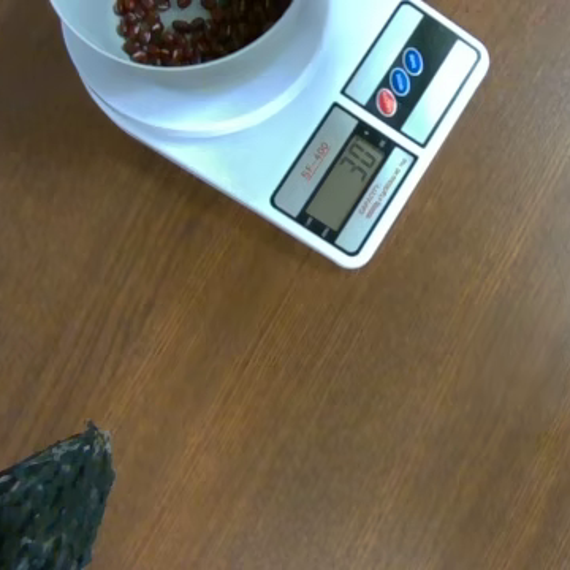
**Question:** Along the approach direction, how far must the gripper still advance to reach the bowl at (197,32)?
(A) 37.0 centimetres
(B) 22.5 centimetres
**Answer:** B

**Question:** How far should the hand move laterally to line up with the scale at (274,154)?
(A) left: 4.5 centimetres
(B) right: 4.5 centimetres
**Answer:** A

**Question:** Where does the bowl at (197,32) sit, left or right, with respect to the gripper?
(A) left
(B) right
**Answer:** A

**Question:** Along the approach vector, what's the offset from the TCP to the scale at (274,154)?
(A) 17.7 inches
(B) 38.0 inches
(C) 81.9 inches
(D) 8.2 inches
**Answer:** D

